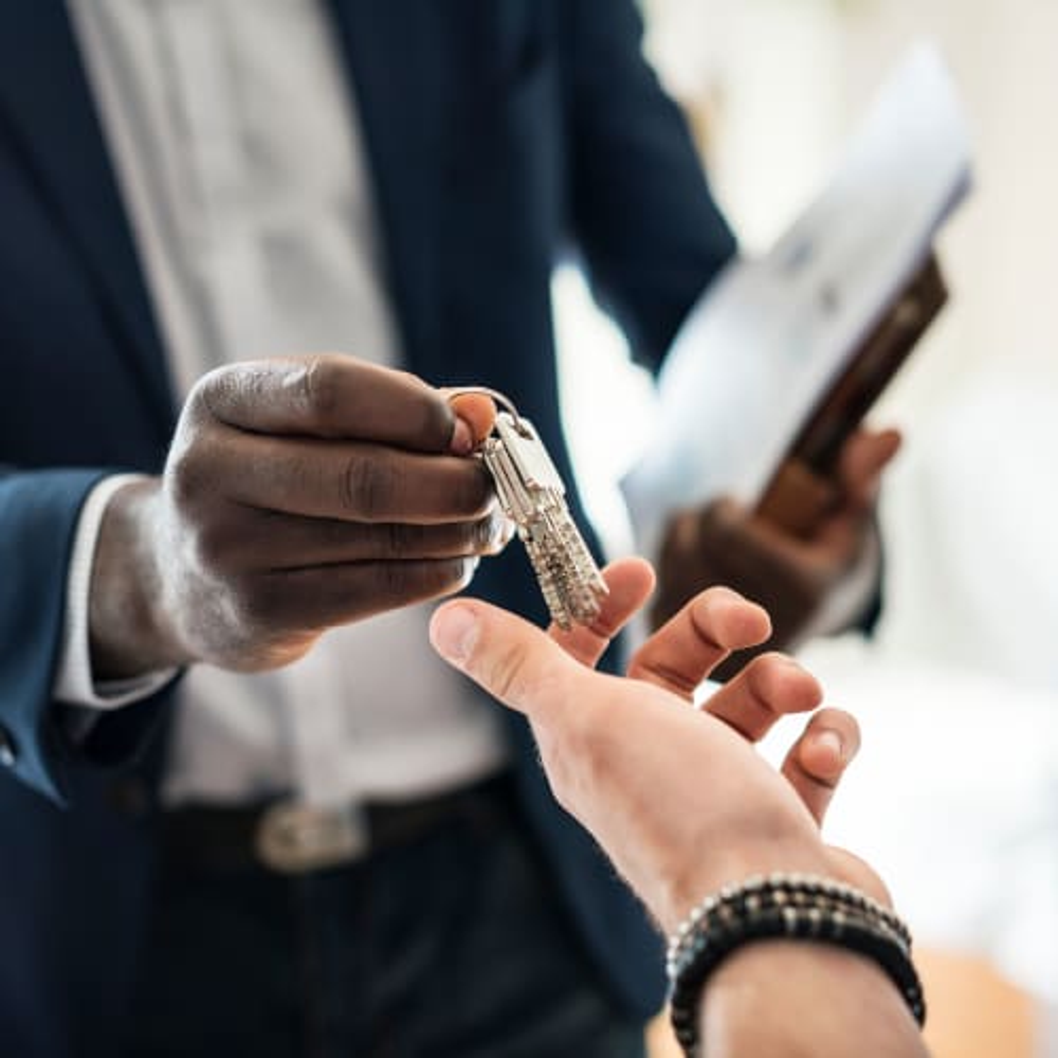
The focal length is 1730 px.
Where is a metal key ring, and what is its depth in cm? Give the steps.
Location: (494, 396)
Opposite edges: (458, 386), (527, 430)
Apparent span = sqrt((527 - 458)^2 + (430 - 386)^2) = 82 px
Physical span ≈ 2.7 cm
Depth = focal length * physical span / apparent span = 1730 * 2.7 / 82 = 57.0 cm
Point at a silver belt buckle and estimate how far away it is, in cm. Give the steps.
Location: (312, 836)
Opposite edges: (257, 841), (369, 834)
Apparent span = sqrt((369 - 257)^2 + (841 - 834)^2) = 112 px
Physical span ≈ 5.7 cm
Depth = focal length * physical span / apparent span = 1730 * 5.7 / 112 = 88.0 cm
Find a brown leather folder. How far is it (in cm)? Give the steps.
Location: (851, 398)
Opposite edges: (773, 521), (938, 265)
Apparent span = sqrt((938 - 773)^2 + (521 - 265)^2) = 305 px
Physical span ≈ 13.5 cm
Depth = focal length * physical span / apparent span = 1730 * 13.5 / 305 = 76.6 cm
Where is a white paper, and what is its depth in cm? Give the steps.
Location: (805, 303)
Opposite edges: (640, 540), (953, 87)
Apparent span = sqrt((953 - 640)^2 + (540 - 87)^2) = 551 px
Physical span ≈ 25.2 cm
Depth = focal length * physical span / apparent span = 1730 * 25.2 / 551 = 79.1 cm
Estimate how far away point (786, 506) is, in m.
0.78
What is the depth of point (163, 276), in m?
0.82
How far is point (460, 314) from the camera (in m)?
0.85
